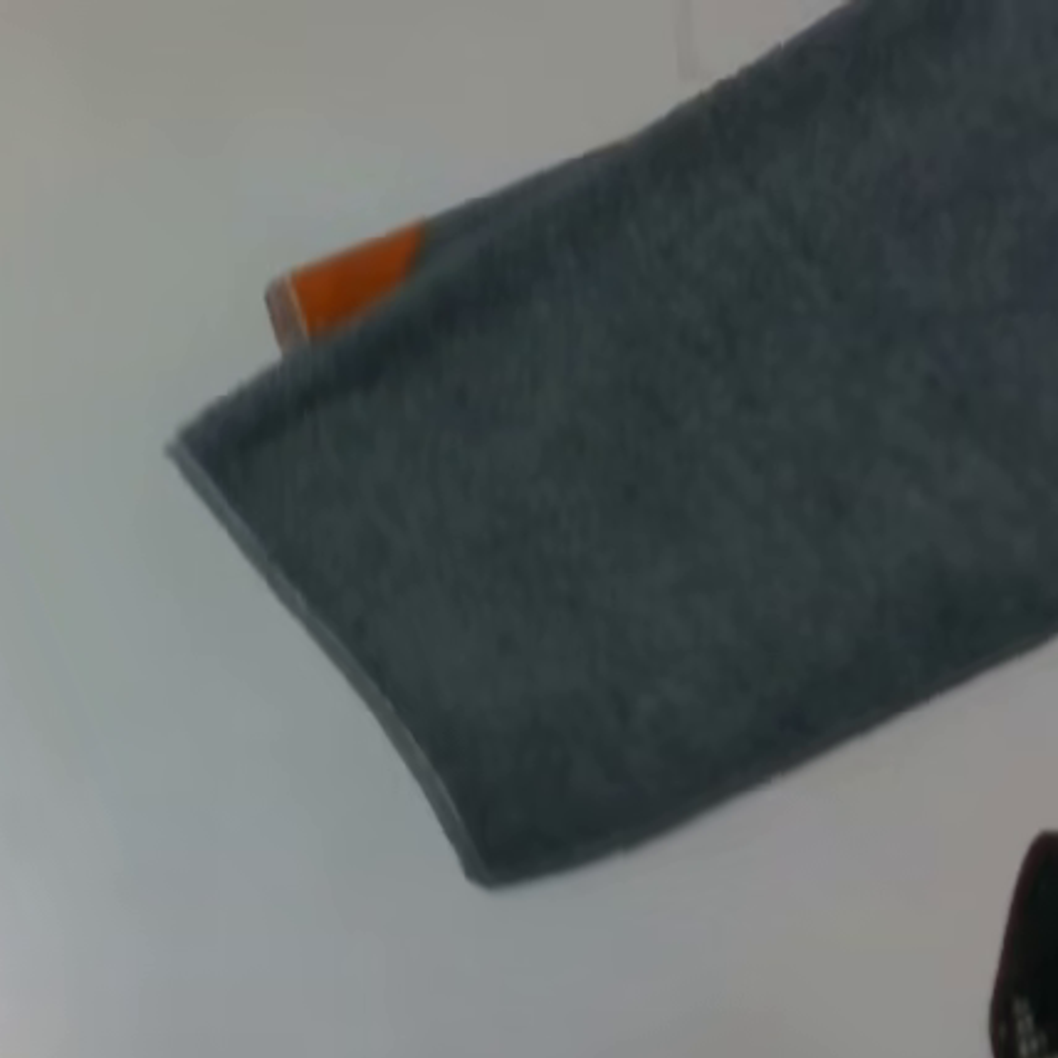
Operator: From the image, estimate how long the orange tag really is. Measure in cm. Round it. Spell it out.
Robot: four centimetres
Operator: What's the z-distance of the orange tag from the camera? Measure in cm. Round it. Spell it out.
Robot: thirty-eight centimetres
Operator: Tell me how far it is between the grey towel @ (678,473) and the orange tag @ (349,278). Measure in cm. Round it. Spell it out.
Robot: nine centimetres
